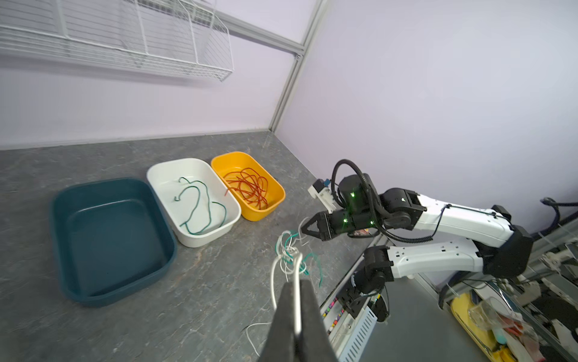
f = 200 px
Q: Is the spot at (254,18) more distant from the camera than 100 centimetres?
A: No.
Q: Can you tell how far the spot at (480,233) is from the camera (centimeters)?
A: Approx. 43.5 centimetres.
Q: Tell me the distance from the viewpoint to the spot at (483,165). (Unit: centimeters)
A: Approx. 63.3 centimetres.
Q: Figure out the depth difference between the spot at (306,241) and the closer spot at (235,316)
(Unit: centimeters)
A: Approx. 22.6 centimetres.
